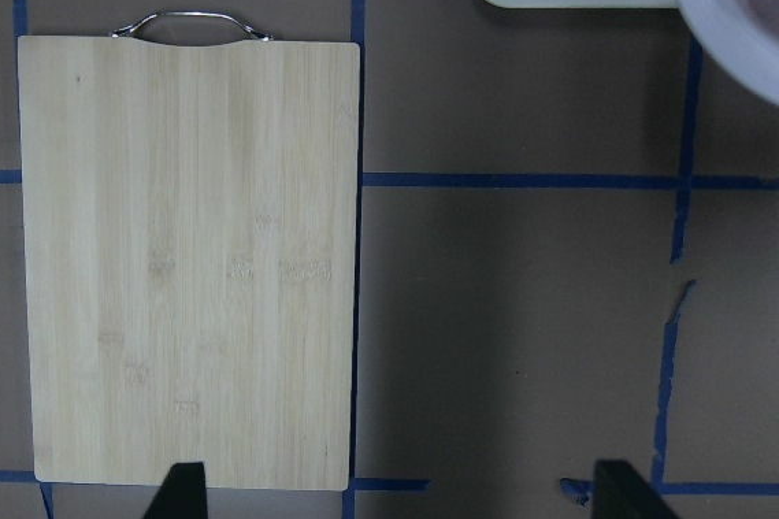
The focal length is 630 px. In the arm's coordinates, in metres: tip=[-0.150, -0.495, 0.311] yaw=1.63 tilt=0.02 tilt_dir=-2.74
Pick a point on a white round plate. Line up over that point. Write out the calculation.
White round plate: pixel (729, 7)
Where the gripper would land: (367, 286)
Error right in the picture ≈ 0.188 m
Error up in the picture ≈ 0.163 m
Picture right, in the arm's axes = (cos(yaw), sin(yaw)) = (cos(1.63), sin(1.63)) = (-0.059, 0.998)
Picture up, in the arm's axes = (-sin(yaw), cos(yaw)) = (-0.998, -0.059)
Move = error right × picture right + error up × picture up = 0.188 × (-0.059, 0.998) + 0.163 × (-0.998, -0.059) = (-0.174, 0.178) m
Goal = tip + move = (-0.150, -0.495) + (-0.174, 0.178) = (-0.324, -0.317) m
Distance to move = √((-0.174)² + 0.178²) = 0.249 m
Lined up before the move (within 0.02 m)? 0.249 ≥ 0.02, so no
